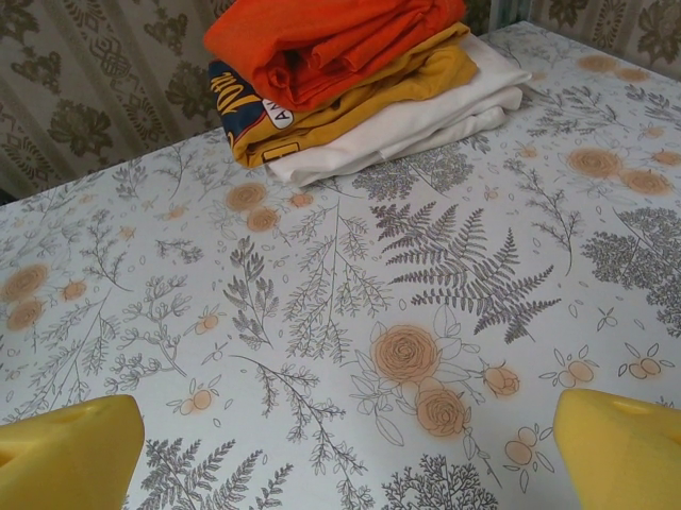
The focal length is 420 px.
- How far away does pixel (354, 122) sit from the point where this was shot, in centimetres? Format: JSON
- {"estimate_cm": 37.1}
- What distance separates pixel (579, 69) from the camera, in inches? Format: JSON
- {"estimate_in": 17.7}
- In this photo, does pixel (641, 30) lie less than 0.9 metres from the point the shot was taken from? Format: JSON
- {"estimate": true}
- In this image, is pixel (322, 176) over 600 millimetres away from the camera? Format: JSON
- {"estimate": false}
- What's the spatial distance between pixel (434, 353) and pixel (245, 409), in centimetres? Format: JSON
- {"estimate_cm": 12.0}
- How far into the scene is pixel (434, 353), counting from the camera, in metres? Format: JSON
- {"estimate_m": 0.255}
